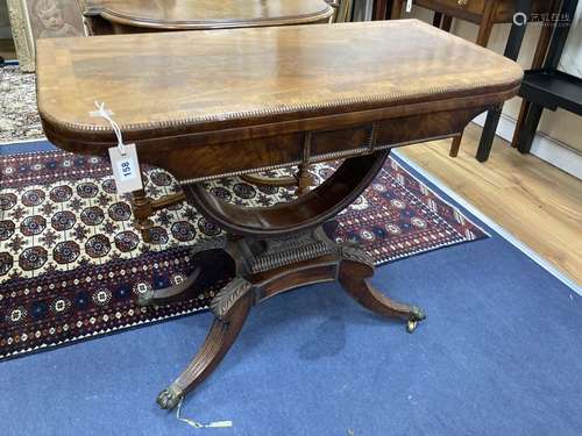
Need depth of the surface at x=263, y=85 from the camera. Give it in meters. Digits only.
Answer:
1.37
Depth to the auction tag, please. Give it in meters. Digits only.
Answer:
1.25
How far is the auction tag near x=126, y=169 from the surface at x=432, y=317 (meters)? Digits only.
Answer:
0.88
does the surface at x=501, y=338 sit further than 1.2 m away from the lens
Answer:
Yes.
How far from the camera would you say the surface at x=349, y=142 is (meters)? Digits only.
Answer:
1.42
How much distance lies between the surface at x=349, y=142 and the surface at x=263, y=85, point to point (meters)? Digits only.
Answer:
0.19
